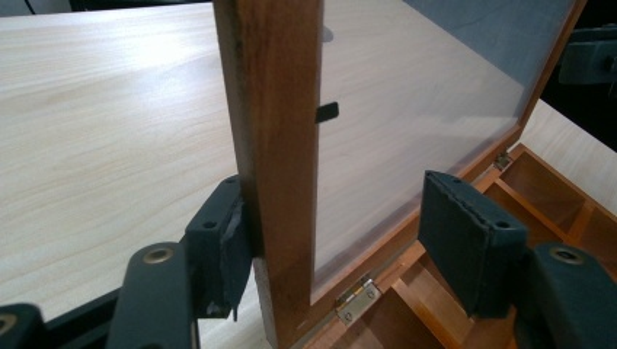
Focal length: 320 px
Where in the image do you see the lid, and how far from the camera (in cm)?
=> (277, 146), 7.0 centimetres
